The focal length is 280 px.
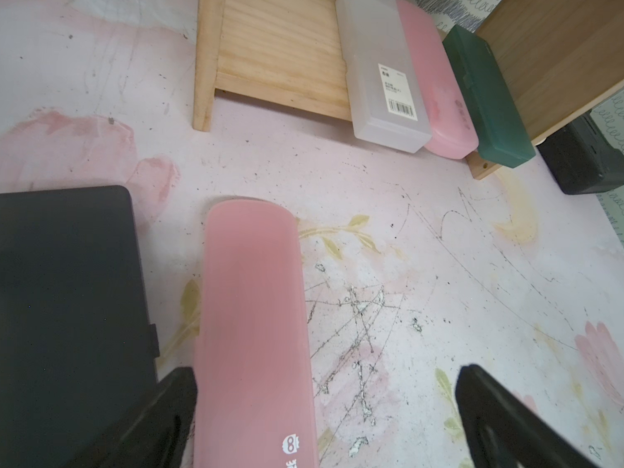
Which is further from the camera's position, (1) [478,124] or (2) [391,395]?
(1) [478,124]

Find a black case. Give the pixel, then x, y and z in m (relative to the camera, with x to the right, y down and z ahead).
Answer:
(63, 304), at (-0.134, 0.035, 0.159)

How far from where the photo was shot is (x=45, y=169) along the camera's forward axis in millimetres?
203

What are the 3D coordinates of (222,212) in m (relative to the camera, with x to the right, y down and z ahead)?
(-0.069, -0.016, 0.220)

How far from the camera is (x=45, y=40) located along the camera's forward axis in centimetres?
23.6

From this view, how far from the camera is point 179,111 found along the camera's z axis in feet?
0.850

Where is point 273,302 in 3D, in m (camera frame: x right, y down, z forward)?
(-0.028, 0.047, 0.209)

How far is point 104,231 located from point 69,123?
10.5cm

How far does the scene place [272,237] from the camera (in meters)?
0.228

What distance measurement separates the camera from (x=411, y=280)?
0.952 ft

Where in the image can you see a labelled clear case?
[386,68]

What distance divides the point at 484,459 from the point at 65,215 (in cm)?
23.0

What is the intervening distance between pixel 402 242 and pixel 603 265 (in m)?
0.451

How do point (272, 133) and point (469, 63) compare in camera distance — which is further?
point (469, 63)

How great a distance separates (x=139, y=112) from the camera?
9.64 inches

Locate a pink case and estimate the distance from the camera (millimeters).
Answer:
[251, 326], 198 millimeters

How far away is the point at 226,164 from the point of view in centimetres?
25.8

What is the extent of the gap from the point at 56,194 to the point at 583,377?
0.556 metres

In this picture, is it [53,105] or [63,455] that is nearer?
[63,455]

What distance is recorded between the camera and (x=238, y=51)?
8.77 inches
